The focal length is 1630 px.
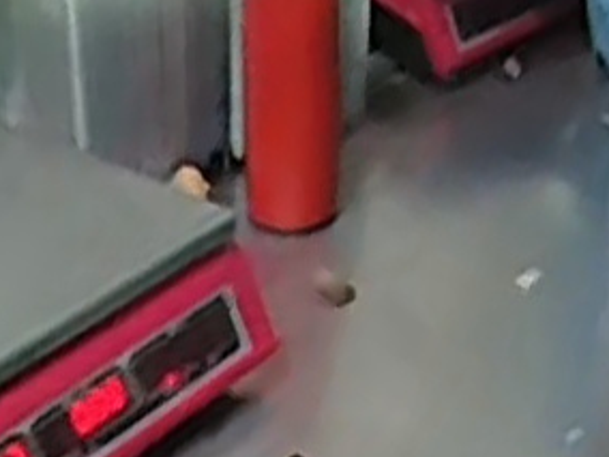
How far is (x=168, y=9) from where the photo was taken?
3.905ft

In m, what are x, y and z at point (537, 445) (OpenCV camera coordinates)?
(0.138, 0.129, 0.970)

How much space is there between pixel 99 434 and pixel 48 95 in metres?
0.376

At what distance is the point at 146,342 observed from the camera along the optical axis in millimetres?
910

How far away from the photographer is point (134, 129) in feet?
3.875

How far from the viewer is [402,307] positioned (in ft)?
3.890

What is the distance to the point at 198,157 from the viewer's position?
4.083ft

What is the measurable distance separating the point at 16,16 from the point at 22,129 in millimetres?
91

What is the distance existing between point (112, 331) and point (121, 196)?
0.080m

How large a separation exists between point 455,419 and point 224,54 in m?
0.378

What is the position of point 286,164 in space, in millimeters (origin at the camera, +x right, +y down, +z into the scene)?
(-14, -48, 1222)

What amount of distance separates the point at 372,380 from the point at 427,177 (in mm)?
339

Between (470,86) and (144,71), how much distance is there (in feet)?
1.654

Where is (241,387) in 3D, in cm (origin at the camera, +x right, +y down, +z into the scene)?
(-3.8, 9.6, 98.6)

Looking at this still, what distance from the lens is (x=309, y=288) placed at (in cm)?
109.8

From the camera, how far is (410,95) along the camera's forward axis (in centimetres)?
149.7

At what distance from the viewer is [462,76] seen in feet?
5.255

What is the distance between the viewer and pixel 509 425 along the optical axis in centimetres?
99.2
